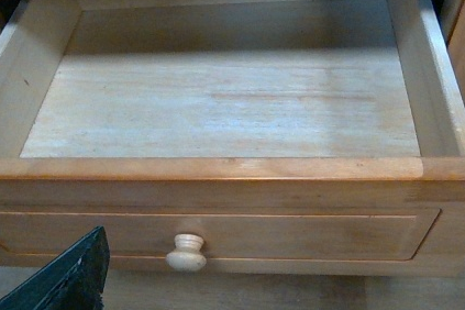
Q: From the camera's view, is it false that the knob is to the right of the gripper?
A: Yes
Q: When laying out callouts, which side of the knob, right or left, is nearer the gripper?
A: Right
